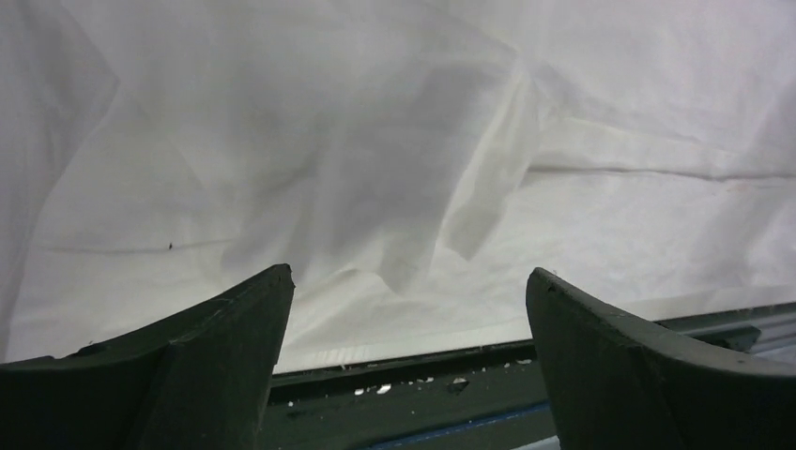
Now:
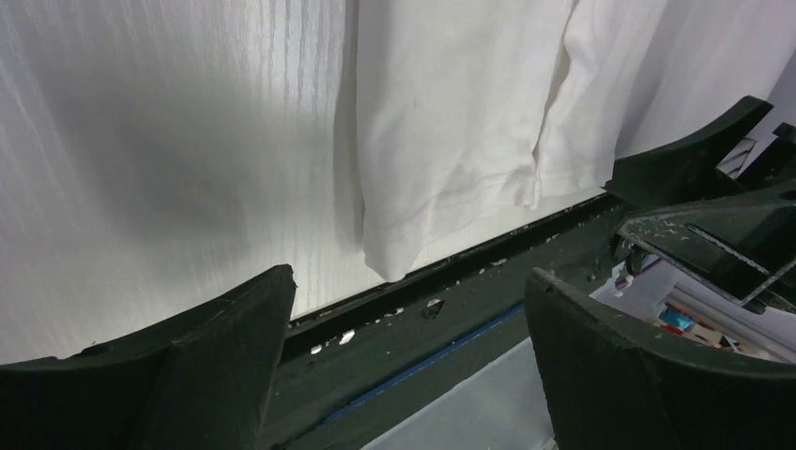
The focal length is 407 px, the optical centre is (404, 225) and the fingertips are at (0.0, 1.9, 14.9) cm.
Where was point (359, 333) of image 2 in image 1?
[394, 389]
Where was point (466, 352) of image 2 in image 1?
[481, 434]
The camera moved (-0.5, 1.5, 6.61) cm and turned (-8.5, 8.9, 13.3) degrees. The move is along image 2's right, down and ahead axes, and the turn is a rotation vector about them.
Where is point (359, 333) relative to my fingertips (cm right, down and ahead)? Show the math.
In image 1: (394, 389)
Lens distortion: small
Corrected for the turn = (394, 389) rotated by (8.5, -8.9, -13.3) degrees = (362, 329)
Shift in y = 329 - 333 = -4 px, too small to triangulate
Estimated depth ≈ 22.6 cm
Right of the camera = (x - centre x) × depth / focal length = (359 - 404) × 22.6 / 407 = -2.5 cm
Down from the camera = (y - centre y) × depth / focal length = (333 - 225) × 22.6 / 407 = 6.0 cm
Offset = (right, down, depth) - fingertips = (-2.5, 6.0, 22.6) - (0.0, 1.9, 14.9) = (-2.5, 4.1, 7.7) cm
Between the fingers? no
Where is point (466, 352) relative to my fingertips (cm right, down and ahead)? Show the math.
In image 1: (481, 434)
Lens distortion: small
Corrected for the turn = (481, 434) rotated by (8.5, -8.9, -13.3) degrees = (450, 345)
Shift in x = 450 - 466 = -16 px
Pixels from centre = 450 - 404 = 46 px
Depth = (focal length × move right - pixels from centre × move ahead) / shift = (407 × (-0.5) - 46 × 6.61) / (-16) = (-203.5 - 304.06) / (-16) = -507.56 / (-16) = 31.7 cm
Right of the camera = (x - centre x) × depth / focal length = (466 - 404) × 31.7 / 407 = 4.8 cm
Down from the camera = (y - centre y) × depth / focal length = (352 - 225) × 31.7 / 407 = 9.9 cm
Offset = (right, down, depth) - fingertips = (4.8, 9.9, 31.7) - (0.0, 1.9, 14.9) = (4.8, 8.0, 16.8) cm
Between the fingers? no
